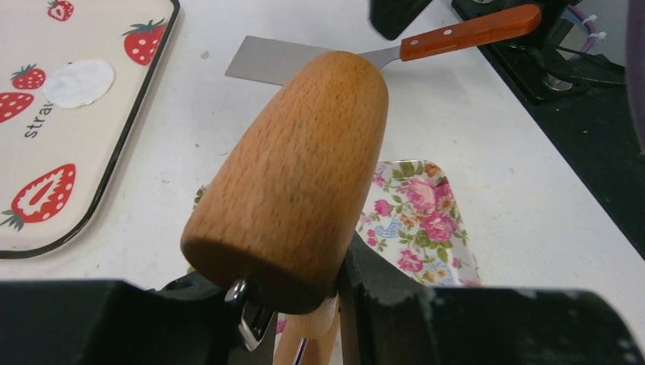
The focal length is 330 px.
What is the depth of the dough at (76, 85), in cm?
33.9
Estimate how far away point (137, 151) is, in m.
0.317
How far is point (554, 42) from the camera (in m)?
0.391
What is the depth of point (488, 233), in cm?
27.4
